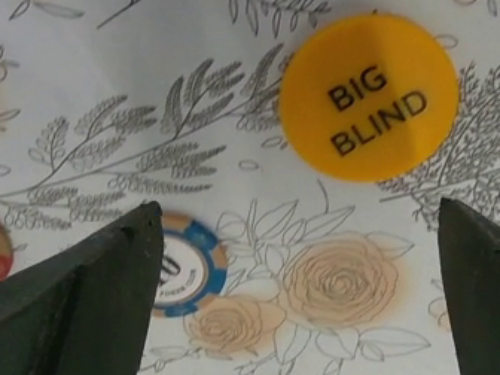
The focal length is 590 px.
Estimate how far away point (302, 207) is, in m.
0.18
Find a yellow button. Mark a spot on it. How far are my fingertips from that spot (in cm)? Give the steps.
Where the fingertips would meet: at (298, 217), depth ≈ 14.9 cm
Yellow button: at (368, 104), depth ≈ 15.8 cm
Ahead = object depth - fingertip depth = 15.8 - 14.9 = 0.9 cm
Right of the fingertips ≈ 1.9 cm
Down from the fingertips ≈ -2.9 cm
Total distance = √(ahead² + right² + down²) = √(0.9² + 1.9² + (-2.9)²) = 3.6 cm
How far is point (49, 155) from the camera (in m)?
0.16
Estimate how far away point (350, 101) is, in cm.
15.8
